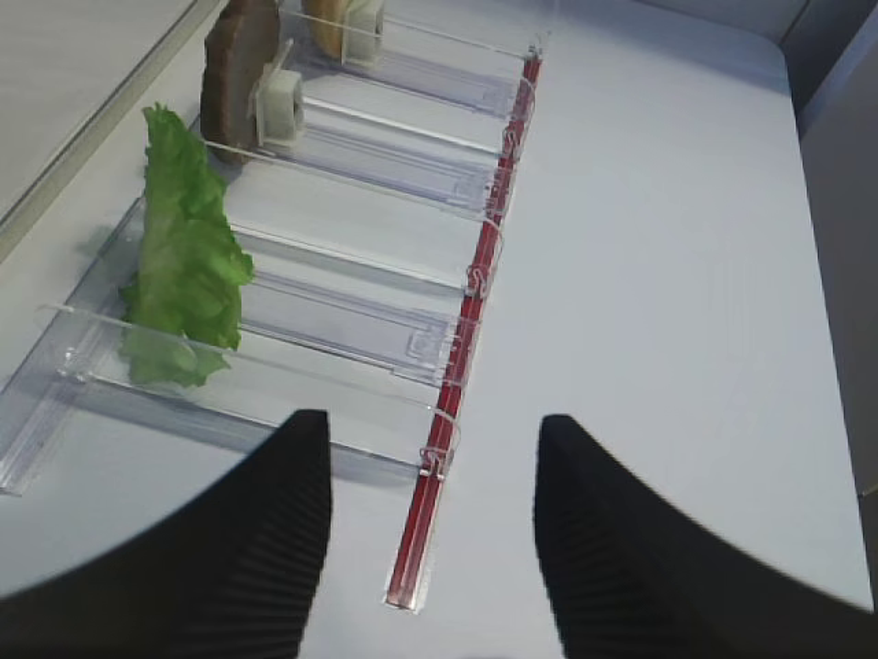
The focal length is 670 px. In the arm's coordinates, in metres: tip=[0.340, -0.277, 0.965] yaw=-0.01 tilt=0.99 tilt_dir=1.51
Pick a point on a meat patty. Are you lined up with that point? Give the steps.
Meat patty: pixel (236, 81)
Where the gripper would land if lowered straight down: (402, 622)
Error right in the image ~ -0.091 m
Error up in the image ~ 0.231 m
Image right, in the arm's axes = (cos(yaw), sin(yaw)) = (cos(-0.01), sin(-0.01)) = (1.000, -0.010)
Image up, in the arm's axes = (-sin(yaw), cos(yaw)) = (0.010, 1.000)
Move = error right * image right + error up * image up = -0.091 * (1.000, -0.010) + 0.231 * (0.010, 1.000) = (-0.089, 0.232) m
Target = tip + move = (0.340, -0.277) + (-0.089, 0.232) = (0.251, -0.045) m
Length of the move = sqrt((-0.089)**2 + 0.232**2) = 0.248 m
Lined up (within 0.02 m)? 0.248 >= 0.02, so no
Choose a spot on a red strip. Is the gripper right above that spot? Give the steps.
Red strip: pixel (473, 317)
Where the gripper would land if lowered straight down: (402, 622)
Error right in the image ~ 0.033 m
Error up in the image ~ 0.147 m
Image right, in the arm's axes = (cos(yaw), sin(yaw)) = (cos(-0.01), sin(-0.01)) = (1.000, -0.010)
Image up, in the arm's axes = (-sin(yaw), cos(yaw)) = (0.010, 1.000)
Move = error right * image right + error up * image up = 0.033 * (1.000, -0.010) + 0.147 * (0.010, 1.000) = (0.034, 0.147) m
Target = tip + move = (0.340, -0.277) + (0.034, 0.147) = (0.374, -0.130) m
Length of the move = sqrt(0.034**2 + 0.147**2) = 0.151 m
Lined up (within 0.02 m)? 0.151 >= 0.02, so no
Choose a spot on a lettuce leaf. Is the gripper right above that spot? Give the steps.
Lettuce leaf: pixel (187, 262)
Where the gripper would land if lowered straight down: (402, 622)
Error right in the image ~ -0.091 m
Error up in the image ~ 0.116 m
Image right, in the arm's axes = (cos(yaw), sin(yaw)) = (cos(-0.01), sin(-0.01)) = (1.000, -0.010)
Image up, in the arm's axes = (-sin(yaw), cos(yaw)) = (0.010, 1.000)
Move = error right * image right + error up * image up = -0.091 * (1.000, -0.010) + 0.116 * (0.010, 1.000) = (-0.090, 0.117) m
Target = tip + move = (0.340, -0.277) + (-0.090, 0.117) = (0.250, -0.160) m
Length of the move = sqrt((-0.090)**2 + 0.117**2) = 0.148 m
Lined up (within 0.02 m)? 0.148 >= 0.02, so no
